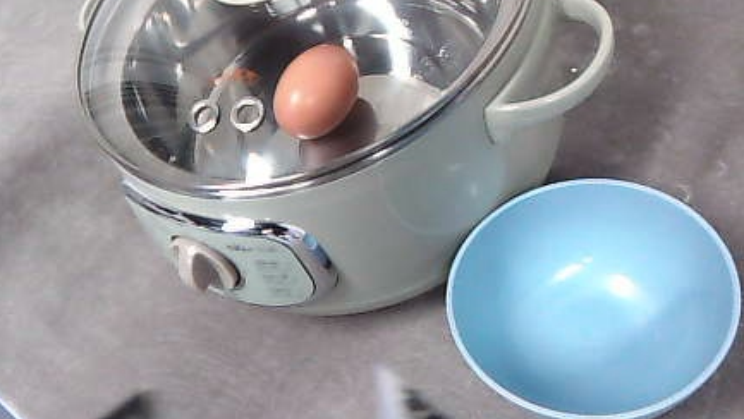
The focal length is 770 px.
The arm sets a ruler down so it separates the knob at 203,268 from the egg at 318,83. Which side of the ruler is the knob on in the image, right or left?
Left
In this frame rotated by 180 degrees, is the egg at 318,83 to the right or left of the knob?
Left
